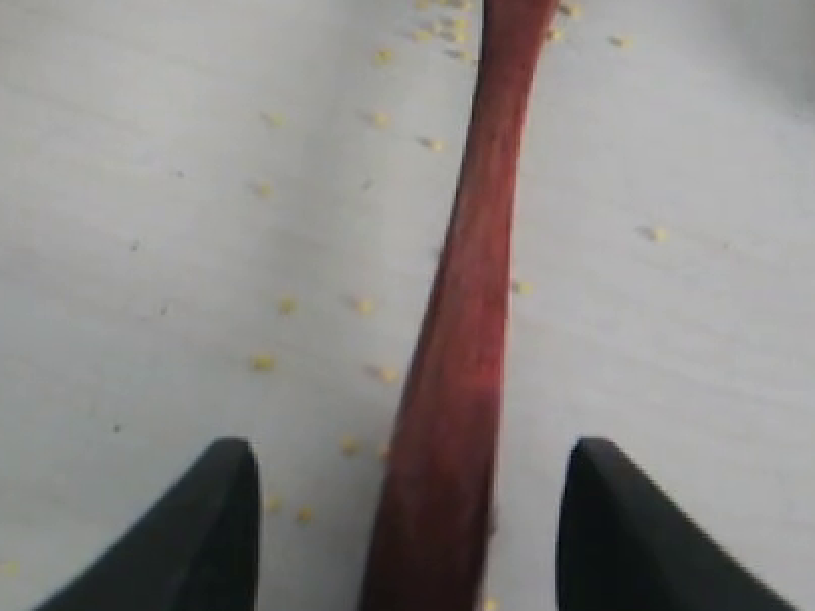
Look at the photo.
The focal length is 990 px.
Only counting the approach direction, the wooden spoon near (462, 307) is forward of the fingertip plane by 2.9 cm.
